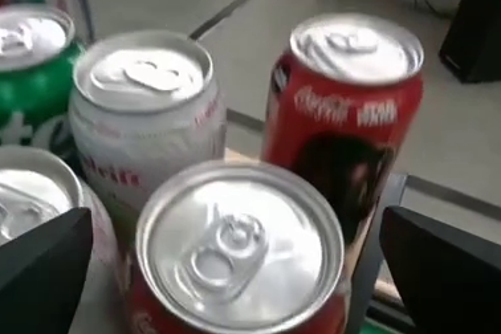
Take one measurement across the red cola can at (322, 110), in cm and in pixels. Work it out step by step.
Actual span ≈ 6.0 cm
Opposite edges: (270, 87), (400, 145)
Span in the image = √((400 - 270)² + (145 - 87)²) = 142 px
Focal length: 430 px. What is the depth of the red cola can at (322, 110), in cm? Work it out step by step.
Depth = focal length · actual span / span in the image = 430 · 6.0 / 142 = 18.2 cm
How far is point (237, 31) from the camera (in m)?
2.377
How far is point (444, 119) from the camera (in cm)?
183.9
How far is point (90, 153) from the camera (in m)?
0.159
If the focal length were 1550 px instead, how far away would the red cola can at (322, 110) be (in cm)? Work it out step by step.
Depth = focal length · actual span / span in the image = 1550 · 6.0 / 142 = 65.5 cm
